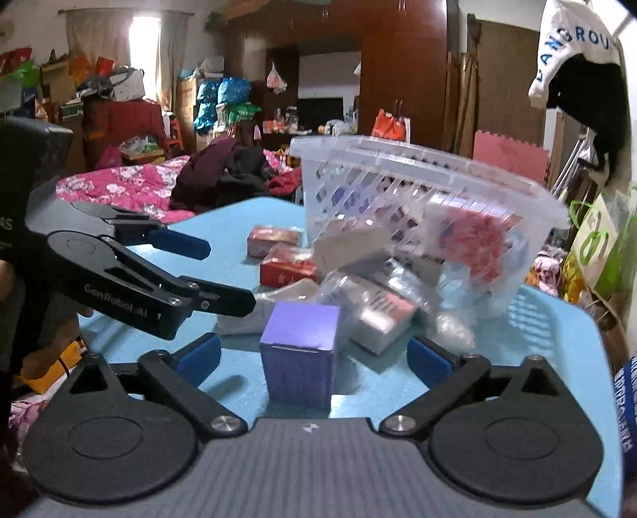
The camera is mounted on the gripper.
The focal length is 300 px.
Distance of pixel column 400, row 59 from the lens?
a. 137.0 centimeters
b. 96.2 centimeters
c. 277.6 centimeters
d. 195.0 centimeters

d

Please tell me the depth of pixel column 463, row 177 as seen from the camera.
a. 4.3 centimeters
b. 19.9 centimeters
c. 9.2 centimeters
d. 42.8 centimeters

b

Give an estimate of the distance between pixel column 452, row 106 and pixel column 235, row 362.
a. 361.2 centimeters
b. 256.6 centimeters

b

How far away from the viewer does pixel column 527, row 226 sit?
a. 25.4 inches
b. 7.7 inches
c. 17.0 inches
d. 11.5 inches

b

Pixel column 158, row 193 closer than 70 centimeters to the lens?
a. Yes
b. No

b

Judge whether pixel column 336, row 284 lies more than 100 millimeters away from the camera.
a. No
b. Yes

b

